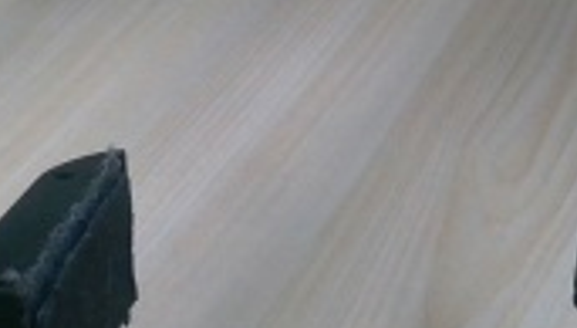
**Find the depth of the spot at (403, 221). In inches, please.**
about 7.6 inches

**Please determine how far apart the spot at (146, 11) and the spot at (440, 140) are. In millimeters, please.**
about 105 millimeters

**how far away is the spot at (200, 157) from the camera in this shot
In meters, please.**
about 0.205 meters

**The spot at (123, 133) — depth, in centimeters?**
about 21.0 centimeters

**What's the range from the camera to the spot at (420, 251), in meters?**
about 0.186 meters

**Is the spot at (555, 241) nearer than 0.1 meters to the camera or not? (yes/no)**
no

